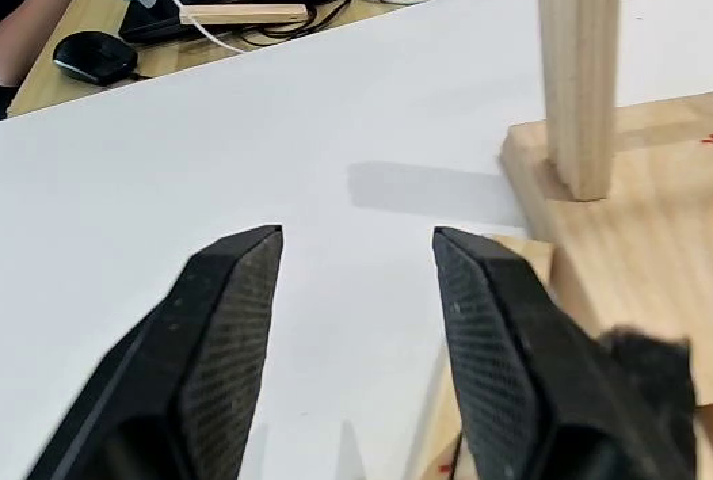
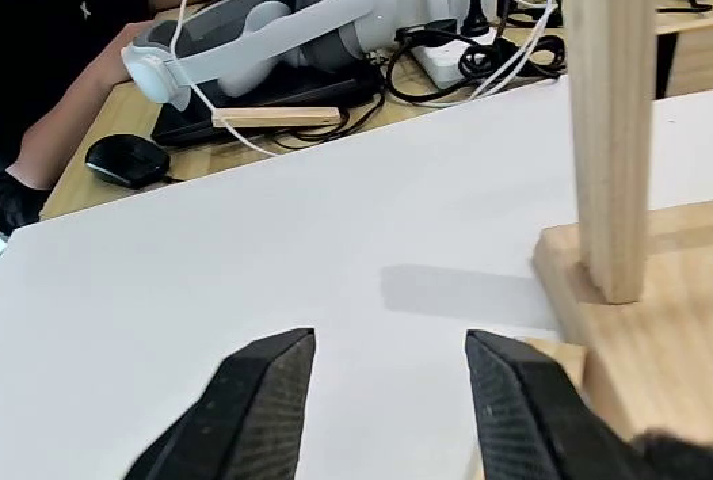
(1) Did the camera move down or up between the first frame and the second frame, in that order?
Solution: up
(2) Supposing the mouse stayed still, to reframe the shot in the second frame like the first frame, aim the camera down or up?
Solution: down
